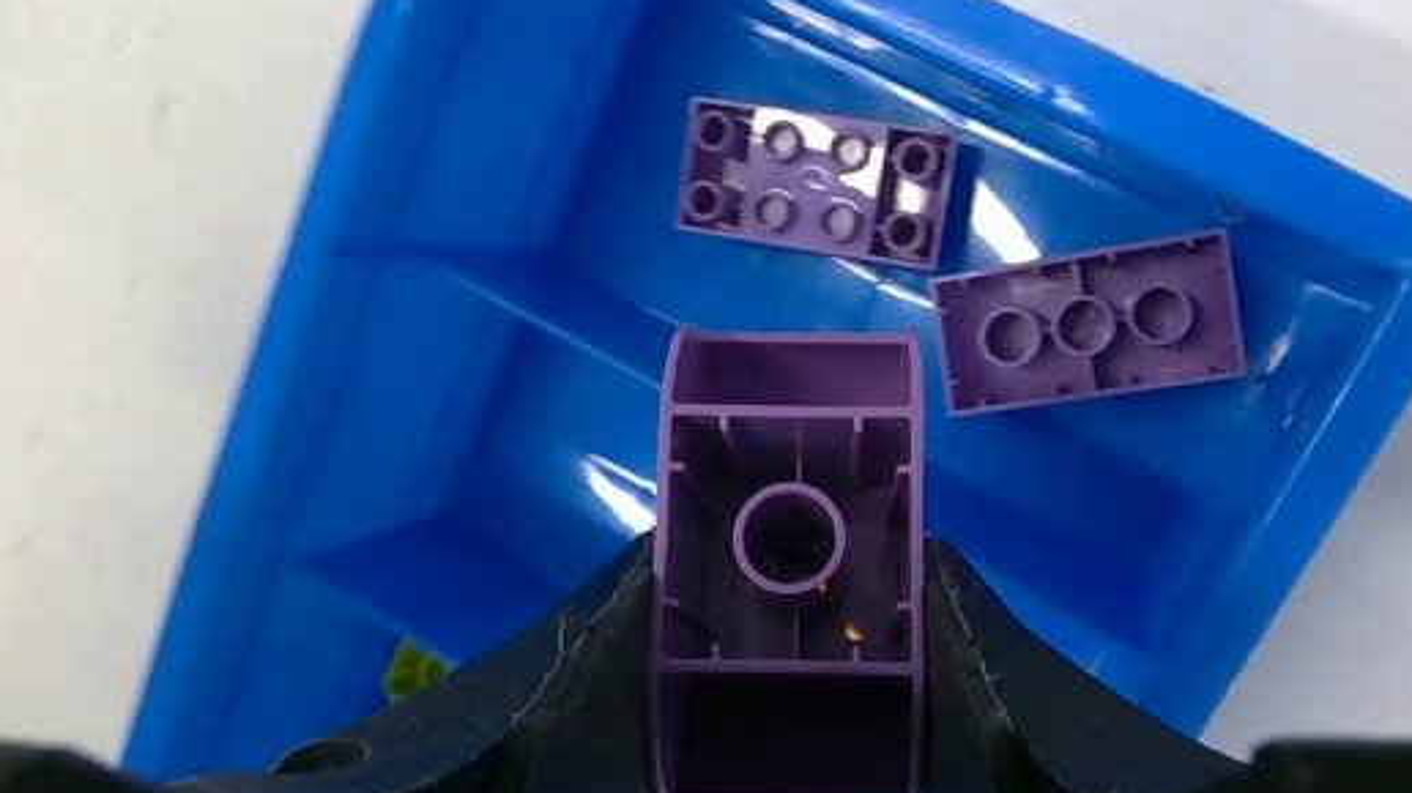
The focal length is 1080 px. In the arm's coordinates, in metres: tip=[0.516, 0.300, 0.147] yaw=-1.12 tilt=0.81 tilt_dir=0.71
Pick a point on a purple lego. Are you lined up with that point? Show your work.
Purple lego: at (789, 665)
Spot straight below the gripper: (793, 559)
Gap right in the picture ≈ 0.008 m
Gap up in the picture ≈ -0.006 m
Picture right, in the arm's axes = (cos(yaw), sin(yaw)) = (cos(-1.12), sin(-1.12)) = (0.436, -0.900)
Picture up, in the arm's axes = (-sin(yaw), cos(yaw)) = (0.900, 0.436)
Move = gap right × picture right + gap up × picture up = 0.008 × (0.436, -0.900) + (-0.006) × (0.900, 0.436) = (-0.002, -0.010) m
New position = tip + move = (0.516, 0.300) + (-0.002, -0.010) = (0.514, 0.290) m
Length of the move = √((-0.002)² + (-0.010)²) = 0.010 m
Lined up (within 0.02 m)? 0.010 < 0.02, so yes
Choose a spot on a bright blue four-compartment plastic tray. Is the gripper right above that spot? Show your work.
Bright blue four-compartment plastic tray: at (436, 458)
Spot straight below the gripper: (793, 559)
Gap right in the picture ≈ -0.136 m
Gap up in the picture ≈ -0.004 m
Picture right, in the arm's axes = (cos(yaw), sin(yaw)) = (cos(-1.12), sin(-1.12)) = (0.436, -0.900)
Picture up, in the arm's axes = (-sin(yaw), cos(yaw)) = (0.900, 0.436)
Move = gap right × picture right + gap up × picture up = -0.136 × (0.436, -0.900) + (-0.004) × (0.900, 0.436) = (-0.063, 0.121) m
New position = tip + move = (0.516, 0.300) + (-0.063, 0.121) = (0.453, 0.421) m
Length of the move = √((-0.063)² + 0.121²) = 0.136 m
Lined up (within 0.02 m)? 0.136 ≥ 0.02, so no
